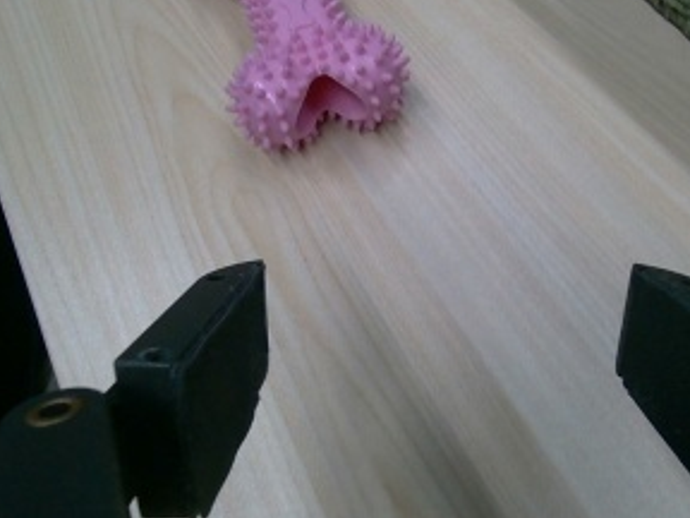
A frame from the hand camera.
Report the point-to-point distance between the spot at [602, 166] and the toy at [310, 65].
Options: 100 millimetres | 217 millimetres | 46 millimetres
-> 100 millimetres
Check whether the distance from the camera to the toy at [310, 65] exceeds 90 millimetres.
Options: Yes | No
-> Yes
Depth estimate for the spot at [360, 288], please.
Options: 159 millimetres | 860 millimetres | 489 millimetres | 279 millimetres
-> 159 millimetres
How far into the scene is the spot at [44, 121], counting from the camera?
Options: 202 millimetres | 293 millimetres
-> 202 millimetres
what depth is the spot at [25, 219] at
Options: 388 millimetres | 818 millimetres | 88 millimetres | 184 millimetres
-> 184 millimetres
Between the spot at [602, 166] and the spot at [374, 15], which is further from where the shot was taken?
Options: the spot at [374, 15] | the spot at [602, 166]
-> the spot at [374, 15]
